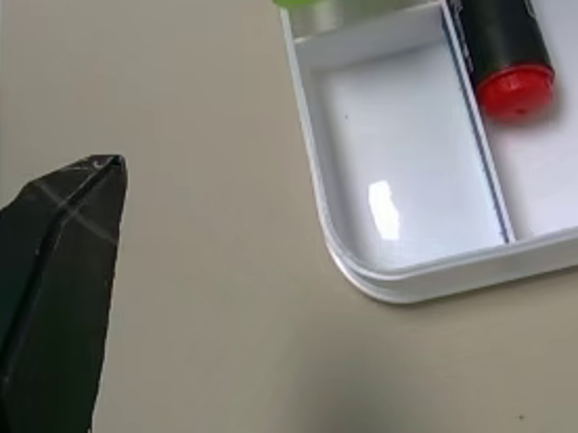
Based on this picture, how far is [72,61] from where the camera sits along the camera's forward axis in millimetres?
226

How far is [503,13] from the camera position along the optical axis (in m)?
0.180

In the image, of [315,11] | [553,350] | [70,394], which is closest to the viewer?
[70,394]

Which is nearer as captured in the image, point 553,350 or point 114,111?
point 553,350

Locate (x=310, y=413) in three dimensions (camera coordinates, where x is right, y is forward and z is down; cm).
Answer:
(0.5, 17.8, 4.1)

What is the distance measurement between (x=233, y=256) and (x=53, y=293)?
4.06 inches

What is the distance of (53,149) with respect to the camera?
217mm

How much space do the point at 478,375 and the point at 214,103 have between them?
9.3 centimetres

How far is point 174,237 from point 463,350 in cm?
7.2

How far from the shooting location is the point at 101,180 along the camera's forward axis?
10.9cm

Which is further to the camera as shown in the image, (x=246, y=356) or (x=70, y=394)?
(x=246, y=356)

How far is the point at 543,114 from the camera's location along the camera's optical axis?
0.182m

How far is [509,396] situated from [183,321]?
7.3 centimetres

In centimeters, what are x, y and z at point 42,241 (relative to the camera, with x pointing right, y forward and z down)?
(-2.8, 9.4, 0.3)

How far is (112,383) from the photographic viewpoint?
0.626ft

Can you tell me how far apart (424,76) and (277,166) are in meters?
0.041

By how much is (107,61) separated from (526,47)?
4.40 inches

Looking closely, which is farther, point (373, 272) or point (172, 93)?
point (172, 93)

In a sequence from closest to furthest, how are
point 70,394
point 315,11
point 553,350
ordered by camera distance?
point 70,394, point 553,350, point 315,11

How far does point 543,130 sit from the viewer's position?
18.1 centimetres

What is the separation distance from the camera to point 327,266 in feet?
0.617

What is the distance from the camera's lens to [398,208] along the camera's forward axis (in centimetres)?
18.5

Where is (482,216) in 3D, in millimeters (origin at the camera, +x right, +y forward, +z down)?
(42, 179, 0)
